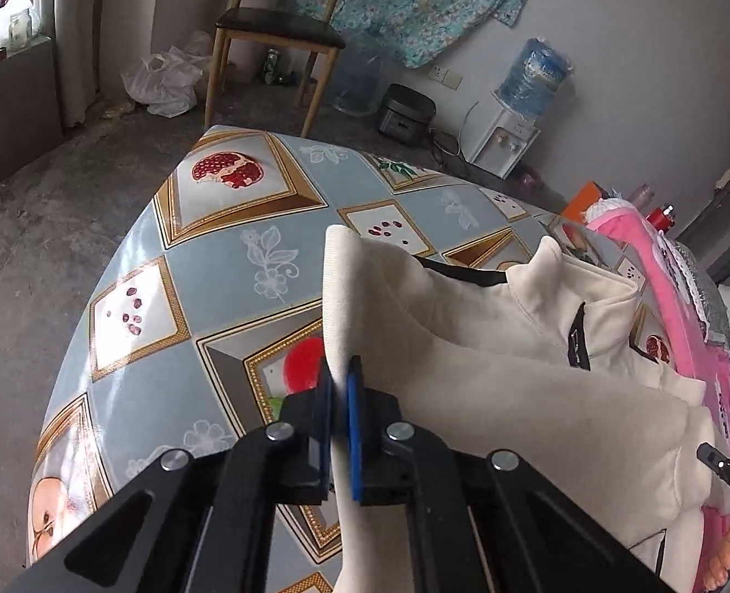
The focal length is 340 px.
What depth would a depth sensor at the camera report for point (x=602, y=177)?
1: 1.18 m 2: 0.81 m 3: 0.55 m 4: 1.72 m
4
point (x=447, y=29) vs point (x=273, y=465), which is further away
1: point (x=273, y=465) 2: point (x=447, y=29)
2
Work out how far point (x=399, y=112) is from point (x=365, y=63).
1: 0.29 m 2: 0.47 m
1
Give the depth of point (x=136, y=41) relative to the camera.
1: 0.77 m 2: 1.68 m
1
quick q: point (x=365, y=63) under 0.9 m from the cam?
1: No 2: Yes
1
